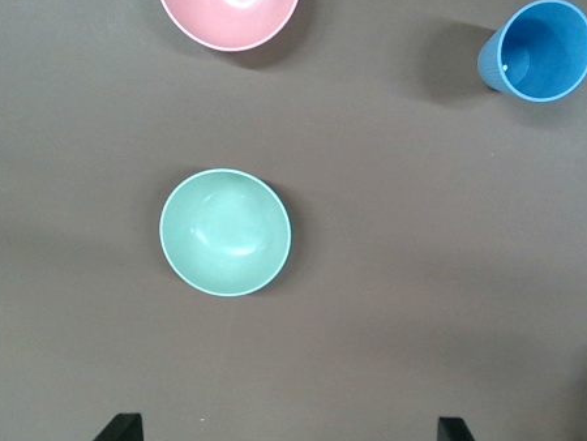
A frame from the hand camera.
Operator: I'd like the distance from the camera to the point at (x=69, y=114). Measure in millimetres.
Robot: Roughly 566 millimeters
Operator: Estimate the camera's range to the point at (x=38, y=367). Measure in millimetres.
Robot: Roughly 634 millimeters
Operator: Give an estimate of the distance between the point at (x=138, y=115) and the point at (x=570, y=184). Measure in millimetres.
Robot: Roughly 484 millimeters
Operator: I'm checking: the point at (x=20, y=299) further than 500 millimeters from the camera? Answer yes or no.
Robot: Yes
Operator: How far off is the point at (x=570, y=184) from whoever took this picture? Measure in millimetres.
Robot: Roughly 550 millimeters
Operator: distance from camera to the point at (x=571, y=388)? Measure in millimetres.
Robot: Roughly 602 millimeters
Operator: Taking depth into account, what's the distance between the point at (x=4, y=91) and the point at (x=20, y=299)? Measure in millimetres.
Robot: Roughly 237 millimeters
